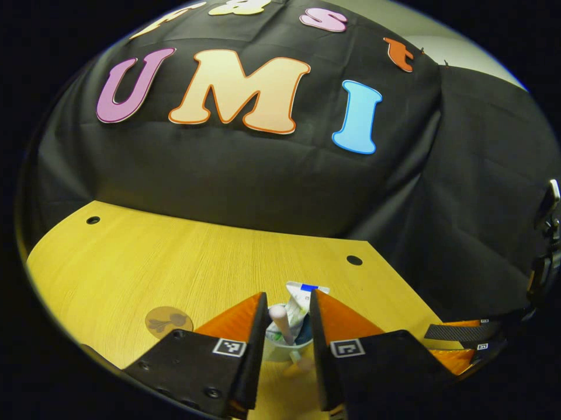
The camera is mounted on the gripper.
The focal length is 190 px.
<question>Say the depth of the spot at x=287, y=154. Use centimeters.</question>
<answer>52.6 centimeters.</answer>
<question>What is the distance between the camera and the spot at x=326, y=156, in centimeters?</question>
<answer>54.5 centimeters.</answer>
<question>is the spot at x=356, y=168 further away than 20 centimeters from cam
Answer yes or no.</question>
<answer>Yes.</answer>
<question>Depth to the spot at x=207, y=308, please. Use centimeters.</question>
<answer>27.6 centimeters.</answer>
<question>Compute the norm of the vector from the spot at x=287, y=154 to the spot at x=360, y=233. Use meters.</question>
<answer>0.470 meters.</answer>
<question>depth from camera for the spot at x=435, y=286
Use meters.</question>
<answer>0.484 meters.</answer>
